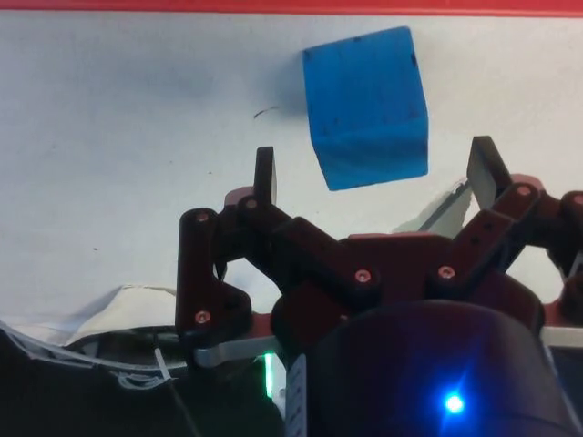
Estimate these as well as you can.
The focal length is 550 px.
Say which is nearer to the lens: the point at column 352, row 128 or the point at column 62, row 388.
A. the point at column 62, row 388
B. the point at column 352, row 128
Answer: B. the point at column 352, row 128
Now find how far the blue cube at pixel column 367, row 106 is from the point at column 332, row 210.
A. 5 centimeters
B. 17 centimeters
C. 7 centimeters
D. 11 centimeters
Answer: B. 17 centimeters
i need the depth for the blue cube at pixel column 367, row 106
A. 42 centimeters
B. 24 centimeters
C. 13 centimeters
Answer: B. 24 centimeters
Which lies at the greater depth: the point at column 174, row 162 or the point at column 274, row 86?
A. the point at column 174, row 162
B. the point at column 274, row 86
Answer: A. the point at column 174, row 162
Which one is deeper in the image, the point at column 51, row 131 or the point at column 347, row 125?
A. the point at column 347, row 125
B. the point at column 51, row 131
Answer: B. the point at column 51, row 131
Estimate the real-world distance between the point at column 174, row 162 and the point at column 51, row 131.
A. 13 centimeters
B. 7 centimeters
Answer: B. 7 centimeters
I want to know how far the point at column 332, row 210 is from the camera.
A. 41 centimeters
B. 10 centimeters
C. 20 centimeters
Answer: A. 41 centimeters
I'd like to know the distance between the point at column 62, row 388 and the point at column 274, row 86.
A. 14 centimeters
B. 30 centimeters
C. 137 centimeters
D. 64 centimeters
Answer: D. 64 centimeters
